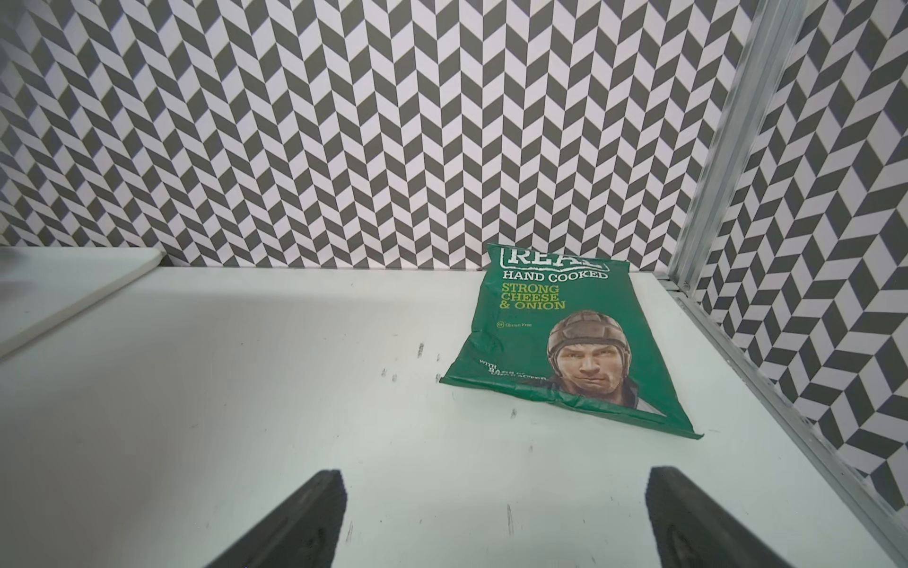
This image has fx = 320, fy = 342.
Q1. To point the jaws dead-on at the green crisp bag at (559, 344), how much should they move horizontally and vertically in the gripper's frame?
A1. It's 2.9 in to the right and 3.0 in down in the gripper's frame.

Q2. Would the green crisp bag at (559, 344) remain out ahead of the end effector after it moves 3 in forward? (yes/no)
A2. Yes

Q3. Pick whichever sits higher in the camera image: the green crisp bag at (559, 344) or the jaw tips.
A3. In the camera image, the green crisp bag at (559, 344) appears higher than the jaw tips.

